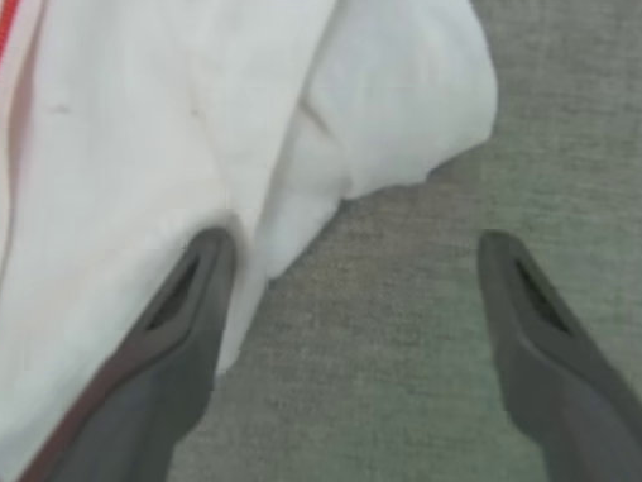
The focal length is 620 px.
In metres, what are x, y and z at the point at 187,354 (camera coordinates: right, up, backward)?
(-0.017, -0.015, -0.082)

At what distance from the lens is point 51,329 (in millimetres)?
106

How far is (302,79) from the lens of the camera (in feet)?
0.310

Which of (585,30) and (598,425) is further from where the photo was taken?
(585,30)

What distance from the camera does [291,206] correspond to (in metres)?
0.103

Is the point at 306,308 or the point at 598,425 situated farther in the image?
the point at 306,308

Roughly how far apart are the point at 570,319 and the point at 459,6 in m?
0.055

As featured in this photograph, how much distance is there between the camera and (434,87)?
3.98 inches

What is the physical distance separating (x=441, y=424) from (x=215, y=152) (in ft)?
0.222

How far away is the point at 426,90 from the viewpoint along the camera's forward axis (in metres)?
0.101

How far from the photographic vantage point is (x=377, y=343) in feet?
0.392

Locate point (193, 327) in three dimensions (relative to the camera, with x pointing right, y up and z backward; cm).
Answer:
(-1.7, -1.1, -8.4)

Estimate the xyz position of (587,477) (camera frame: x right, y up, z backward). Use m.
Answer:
(0.030, -0.027, -0.069)

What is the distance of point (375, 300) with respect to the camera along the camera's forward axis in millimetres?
119

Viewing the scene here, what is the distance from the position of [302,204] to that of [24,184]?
0.050 metres

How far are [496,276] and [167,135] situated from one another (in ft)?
0.194

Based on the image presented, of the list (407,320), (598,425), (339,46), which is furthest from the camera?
(407,320)

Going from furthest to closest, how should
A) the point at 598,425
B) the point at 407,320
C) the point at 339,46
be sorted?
the point at 407,320, the point at 339,46, the point at 598,425

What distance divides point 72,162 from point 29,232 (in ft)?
0.049

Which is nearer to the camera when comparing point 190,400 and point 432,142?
point 190,400

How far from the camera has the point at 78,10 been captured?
10.6 centimetres

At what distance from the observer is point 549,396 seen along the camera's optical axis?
78 mm
